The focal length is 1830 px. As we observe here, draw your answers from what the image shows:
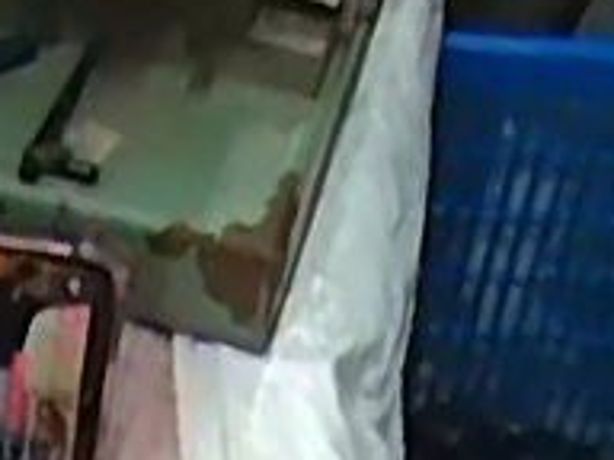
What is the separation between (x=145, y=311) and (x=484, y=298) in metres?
1.014

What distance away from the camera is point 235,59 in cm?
56.8

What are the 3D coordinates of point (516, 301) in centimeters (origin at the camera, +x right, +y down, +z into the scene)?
(17.2, 5.9, 154.1)

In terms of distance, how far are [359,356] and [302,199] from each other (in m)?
0.055

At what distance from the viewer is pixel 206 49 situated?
562mm

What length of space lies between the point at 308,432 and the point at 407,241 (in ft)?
0.402

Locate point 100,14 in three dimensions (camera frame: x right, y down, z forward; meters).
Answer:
(-0.064, -0.067, 0.565)

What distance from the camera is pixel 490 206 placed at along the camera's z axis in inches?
56.57

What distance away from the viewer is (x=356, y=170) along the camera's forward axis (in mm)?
618

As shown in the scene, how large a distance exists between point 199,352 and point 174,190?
0.161 feet

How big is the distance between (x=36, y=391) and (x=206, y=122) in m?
0.126

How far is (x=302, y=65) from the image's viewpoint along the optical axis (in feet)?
1.894

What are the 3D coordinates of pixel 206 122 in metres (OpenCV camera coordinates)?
(-0.031, -0.033, 0.562)

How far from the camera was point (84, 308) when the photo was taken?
0.459 meters

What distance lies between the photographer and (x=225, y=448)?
514mm

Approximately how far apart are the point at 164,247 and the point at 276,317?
0.040 metres

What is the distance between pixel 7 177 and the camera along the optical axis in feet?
1.738

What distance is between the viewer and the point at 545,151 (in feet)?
4.680
